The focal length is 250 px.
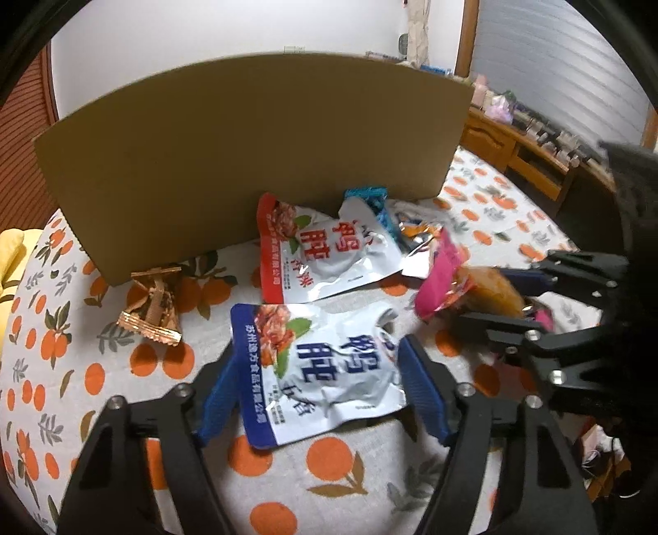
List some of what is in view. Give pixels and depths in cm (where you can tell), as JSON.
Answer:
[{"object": "tall cardboard box", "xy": [247, 157], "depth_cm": 12.3}, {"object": "red-and-white pouch", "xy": [321, 251], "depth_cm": 15.3}, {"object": "crumpled gold wrapper", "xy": [152, 305], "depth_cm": 10.6}, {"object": "yellow cushion", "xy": [10, 255]}, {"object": "blue-and-white pouch", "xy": [325, 366], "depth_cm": 10.2}]

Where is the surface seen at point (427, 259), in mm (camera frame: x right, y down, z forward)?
(67, -9, 159)

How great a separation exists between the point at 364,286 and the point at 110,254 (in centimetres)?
16.9

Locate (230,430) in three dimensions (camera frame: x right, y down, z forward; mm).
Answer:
(-44, 73, 94)

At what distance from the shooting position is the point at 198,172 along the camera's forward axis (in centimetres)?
11.6

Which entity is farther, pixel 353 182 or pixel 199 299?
pixel 353 182

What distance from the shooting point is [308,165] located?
14.6 centimetres

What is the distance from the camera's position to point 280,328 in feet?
0.369

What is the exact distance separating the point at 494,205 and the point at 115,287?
0.380 meters

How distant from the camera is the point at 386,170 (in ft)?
0.586

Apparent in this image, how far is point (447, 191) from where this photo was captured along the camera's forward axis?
24.7 centimetres

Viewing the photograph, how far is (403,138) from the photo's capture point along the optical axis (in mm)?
160

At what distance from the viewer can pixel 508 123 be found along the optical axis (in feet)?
3.171

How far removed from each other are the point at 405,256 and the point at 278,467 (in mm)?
144

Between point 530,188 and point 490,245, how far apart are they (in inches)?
52.47

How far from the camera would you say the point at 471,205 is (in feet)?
0.773

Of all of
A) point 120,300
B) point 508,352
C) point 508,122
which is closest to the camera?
point 508,352

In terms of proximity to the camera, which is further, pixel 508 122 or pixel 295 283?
pixel 508 122
